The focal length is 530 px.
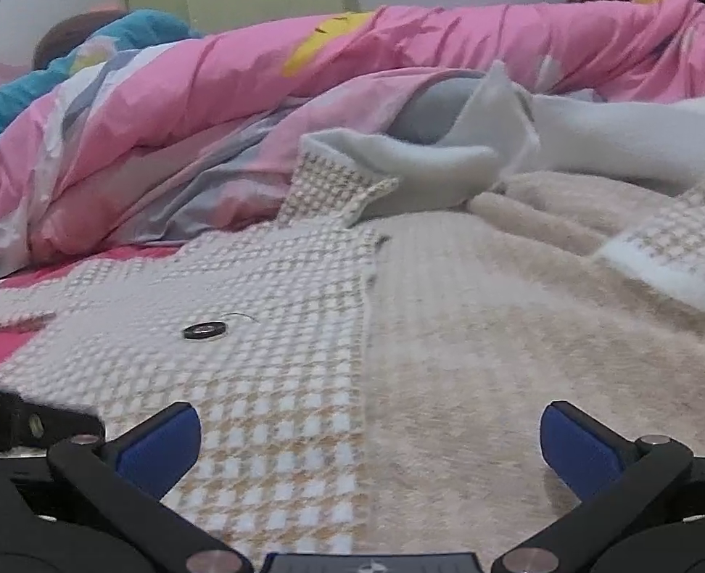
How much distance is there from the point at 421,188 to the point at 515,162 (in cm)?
10.8

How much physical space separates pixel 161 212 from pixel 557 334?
577 mm

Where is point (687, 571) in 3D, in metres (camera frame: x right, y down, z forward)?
(0.041, 0.036, 0.050)

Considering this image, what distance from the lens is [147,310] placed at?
389 mm

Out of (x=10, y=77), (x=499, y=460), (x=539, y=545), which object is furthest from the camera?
(x=10, y=77)

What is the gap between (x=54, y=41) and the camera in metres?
1.269

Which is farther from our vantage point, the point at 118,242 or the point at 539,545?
the point at 118,242

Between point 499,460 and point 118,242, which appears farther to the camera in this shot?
point 118,242

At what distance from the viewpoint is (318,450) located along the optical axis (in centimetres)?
18.3

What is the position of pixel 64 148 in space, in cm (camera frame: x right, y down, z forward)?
(-37.9, -17.8, 62.4)

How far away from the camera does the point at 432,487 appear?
0.167m

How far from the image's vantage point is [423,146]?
588 mm

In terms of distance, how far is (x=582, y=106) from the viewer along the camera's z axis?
0.391 metres

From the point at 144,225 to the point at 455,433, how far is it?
1.973 ft

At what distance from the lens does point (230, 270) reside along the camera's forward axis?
0.485m

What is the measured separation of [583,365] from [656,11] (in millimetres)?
709

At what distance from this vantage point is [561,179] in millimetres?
411

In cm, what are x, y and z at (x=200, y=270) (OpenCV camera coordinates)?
(-14.2, -1.4, 49.4)

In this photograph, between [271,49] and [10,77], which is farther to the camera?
[10,77]

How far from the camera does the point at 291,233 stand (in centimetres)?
55.8

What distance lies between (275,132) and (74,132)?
0.272m

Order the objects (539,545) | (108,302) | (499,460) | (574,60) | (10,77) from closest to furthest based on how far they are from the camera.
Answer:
(539,545) → (499,460) → (108,302) → (574,60) → (10,77)

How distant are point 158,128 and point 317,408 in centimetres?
56.0
